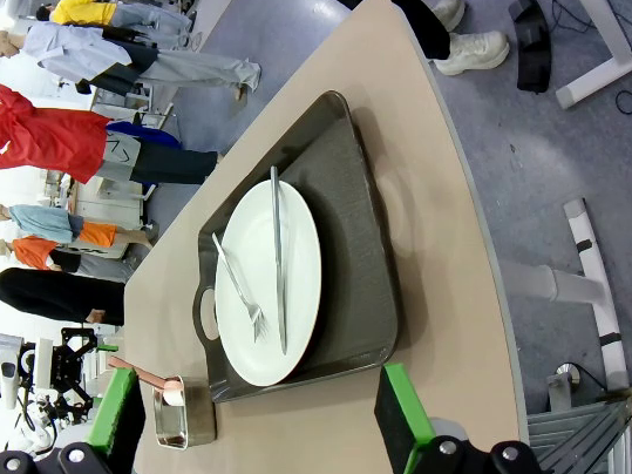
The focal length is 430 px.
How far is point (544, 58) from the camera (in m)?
0.913
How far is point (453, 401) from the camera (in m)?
0.303
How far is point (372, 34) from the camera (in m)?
0.417
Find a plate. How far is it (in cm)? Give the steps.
Location: (267, 283)
Endpoints: (266, 181), (269, 385)
Size in the image = √((269 − 266)² + (385 − 181)²) = 204 px
True size ≈ 25.4 cm
Distance = focal length × true size / size in the image = 430 × 25.4 / 204 = 53.5 cm
